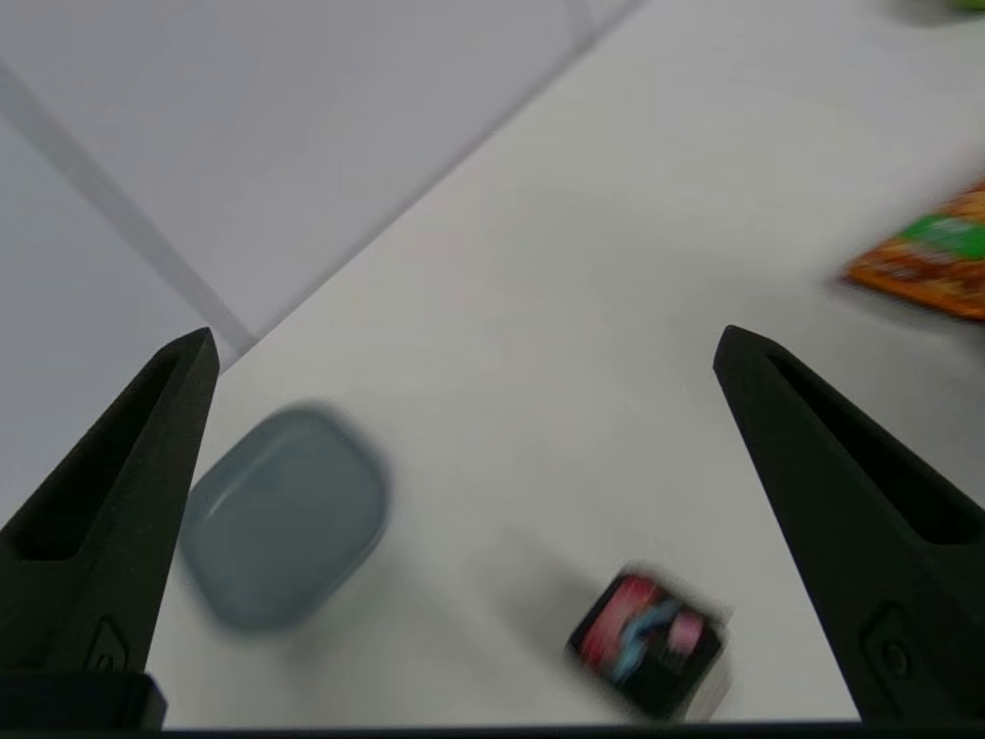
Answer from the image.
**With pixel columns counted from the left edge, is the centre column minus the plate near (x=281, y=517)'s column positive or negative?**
positive

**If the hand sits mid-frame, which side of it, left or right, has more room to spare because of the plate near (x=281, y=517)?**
right

